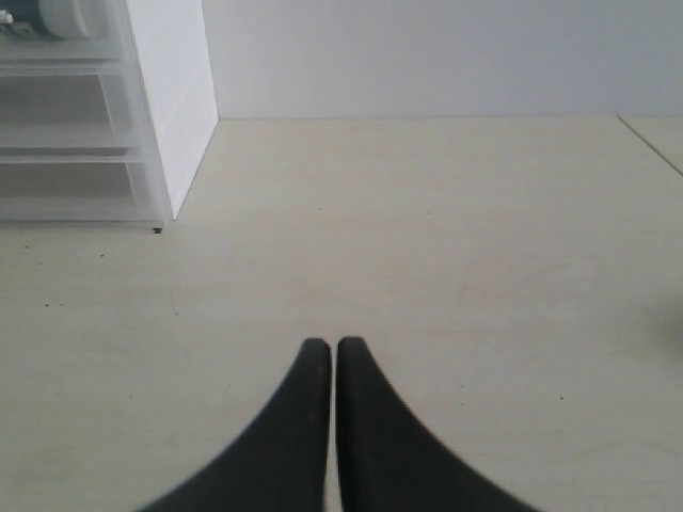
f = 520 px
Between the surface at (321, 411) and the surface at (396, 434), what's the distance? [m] 0.014 m.
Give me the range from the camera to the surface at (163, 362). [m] 0.349 m.
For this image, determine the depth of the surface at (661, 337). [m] 0.366 m.
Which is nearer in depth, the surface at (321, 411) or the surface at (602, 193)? The surface at (321, 411).
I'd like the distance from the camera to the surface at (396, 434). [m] 0.078 m.
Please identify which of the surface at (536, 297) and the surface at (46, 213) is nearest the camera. The surface at (536, 297).
